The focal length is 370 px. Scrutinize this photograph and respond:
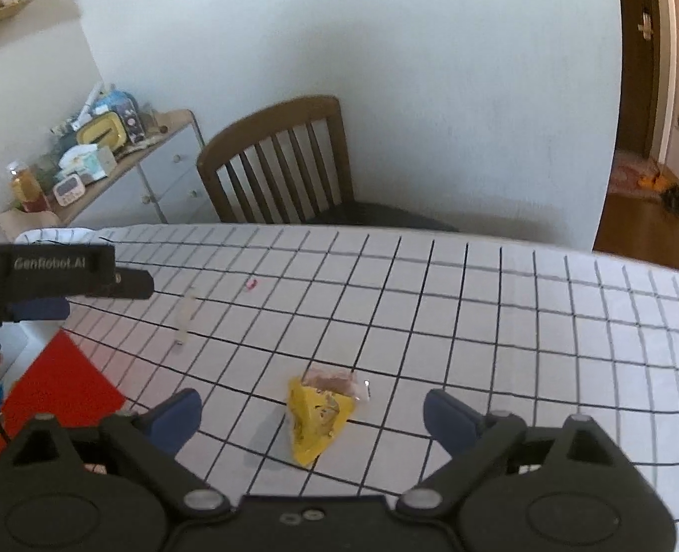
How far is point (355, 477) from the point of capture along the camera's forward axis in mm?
230

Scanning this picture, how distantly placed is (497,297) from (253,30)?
96.0 cm

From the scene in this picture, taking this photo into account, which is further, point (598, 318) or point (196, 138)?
point (196, 138)

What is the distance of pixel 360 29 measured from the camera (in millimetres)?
805

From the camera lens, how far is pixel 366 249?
415mm

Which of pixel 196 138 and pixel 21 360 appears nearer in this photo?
pixel 21 360

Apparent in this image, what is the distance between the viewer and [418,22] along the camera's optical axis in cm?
75.5

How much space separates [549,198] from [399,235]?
2.669 ft

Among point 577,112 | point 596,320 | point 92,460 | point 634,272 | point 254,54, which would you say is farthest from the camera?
point 254,54

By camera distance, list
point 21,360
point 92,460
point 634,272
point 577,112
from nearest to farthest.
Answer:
point 92,460 → point 634,272 → point 21,360 → point 577,112

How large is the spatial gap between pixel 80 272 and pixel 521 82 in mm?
1006

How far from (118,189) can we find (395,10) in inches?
32.84

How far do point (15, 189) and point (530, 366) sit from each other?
3.445 ft

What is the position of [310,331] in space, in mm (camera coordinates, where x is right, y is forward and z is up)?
(-27, 340, -51)

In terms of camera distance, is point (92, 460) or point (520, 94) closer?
point (92, 460)

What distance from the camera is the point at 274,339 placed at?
338 millimetres

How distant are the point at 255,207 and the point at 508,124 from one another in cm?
72.9

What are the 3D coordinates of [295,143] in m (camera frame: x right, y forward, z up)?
(-0.119, 0.980, 0.368)

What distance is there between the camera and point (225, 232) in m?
0.498

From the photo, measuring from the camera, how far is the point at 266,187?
98.7 cm

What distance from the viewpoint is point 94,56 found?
0.942 meters

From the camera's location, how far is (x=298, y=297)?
1.233 ft

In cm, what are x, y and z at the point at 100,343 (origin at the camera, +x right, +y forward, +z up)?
(-28.9, 37.7, -7.8)
